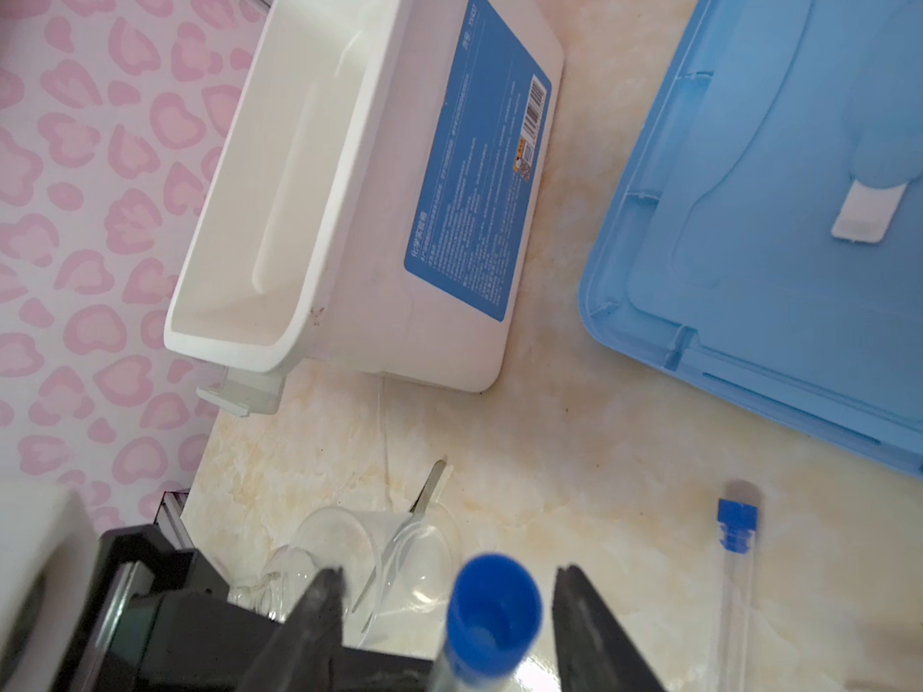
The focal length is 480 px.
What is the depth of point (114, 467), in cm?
70.7
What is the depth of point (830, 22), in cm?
25.1
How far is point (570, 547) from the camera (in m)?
0.276
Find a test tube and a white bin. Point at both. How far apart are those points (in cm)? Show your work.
Test tube: pixel (493, 619), depth ≈ 8.2 cm
White bin: pixel (356, 255), depth ≈ 23.8 cm
Difference across the image ≈ 9.4 cm
Depth difference = 23.8 − 8.2 = 15.6 cm
Total distance = √(difference across the image² + depth difference²) = √(9.4² + 15.6²) = 18.2 cm
